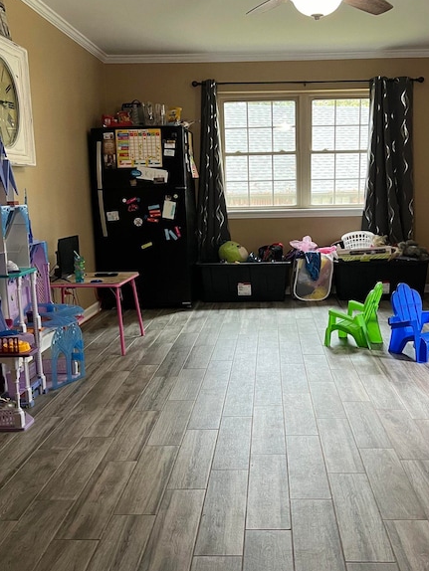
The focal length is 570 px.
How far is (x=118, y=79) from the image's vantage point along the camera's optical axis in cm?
636

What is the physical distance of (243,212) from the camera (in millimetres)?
6560

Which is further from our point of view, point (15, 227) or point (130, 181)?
point (130, 181)

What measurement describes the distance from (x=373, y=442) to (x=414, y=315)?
1503 millimetres

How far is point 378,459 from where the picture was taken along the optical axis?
8.29 feet

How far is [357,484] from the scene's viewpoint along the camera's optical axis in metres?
2.32

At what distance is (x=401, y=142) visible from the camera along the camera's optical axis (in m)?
6.16

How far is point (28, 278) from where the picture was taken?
354 centimetres

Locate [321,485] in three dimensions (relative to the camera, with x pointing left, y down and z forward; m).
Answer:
(-0.45, 0.83, 2.33)

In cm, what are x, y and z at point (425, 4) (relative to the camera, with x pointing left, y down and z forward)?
(-169, -224, 449)

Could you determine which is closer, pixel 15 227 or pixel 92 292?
pixel 15 227

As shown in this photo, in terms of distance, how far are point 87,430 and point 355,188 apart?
4.57 m

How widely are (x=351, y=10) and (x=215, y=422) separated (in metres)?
3.54

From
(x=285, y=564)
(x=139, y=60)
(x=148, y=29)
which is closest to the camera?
(x=285, y=564)

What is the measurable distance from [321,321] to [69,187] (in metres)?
2.58

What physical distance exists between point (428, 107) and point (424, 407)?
425 cm

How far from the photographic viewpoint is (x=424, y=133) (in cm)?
624

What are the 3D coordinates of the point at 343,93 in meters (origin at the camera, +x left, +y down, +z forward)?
(-1.44, -2.15, 6.30)

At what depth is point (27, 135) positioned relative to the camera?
4.17 m

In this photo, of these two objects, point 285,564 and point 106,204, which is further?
point 106,204

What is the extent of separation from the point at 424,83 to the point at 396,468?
199 inches

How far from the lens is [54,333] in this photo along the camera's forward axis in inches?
143

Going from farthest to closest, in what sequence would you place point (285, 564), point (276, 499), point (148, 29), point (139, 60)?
point (139, 60) → point (148, 29) → point (276, 499) → point (285, 564)
